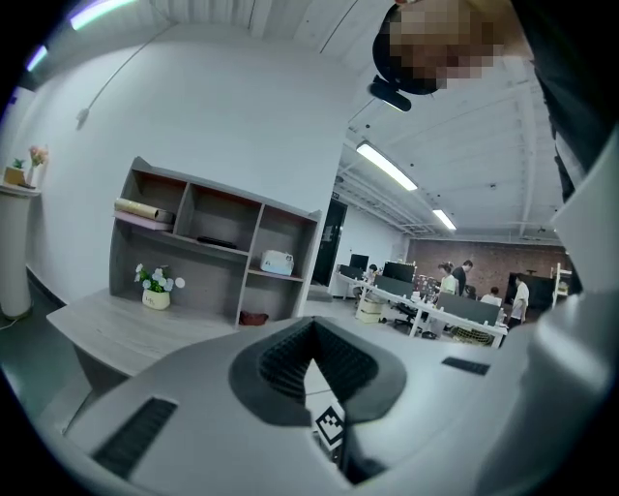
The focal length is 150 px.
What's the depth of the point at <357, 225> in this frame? About 3.96 m
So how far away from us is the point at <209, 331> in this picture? About 0.44 m
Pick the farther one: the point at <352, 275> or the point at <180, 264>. The point at <352, 275>
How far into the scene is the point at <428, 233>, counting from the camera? About 4.13 m
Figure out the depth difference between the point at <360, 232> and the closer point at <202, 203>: About 3.47 m
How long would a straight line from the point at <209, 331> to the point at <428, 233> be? About 5.78 m
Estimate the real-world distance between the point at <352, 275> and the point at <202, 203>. About 3.19 m
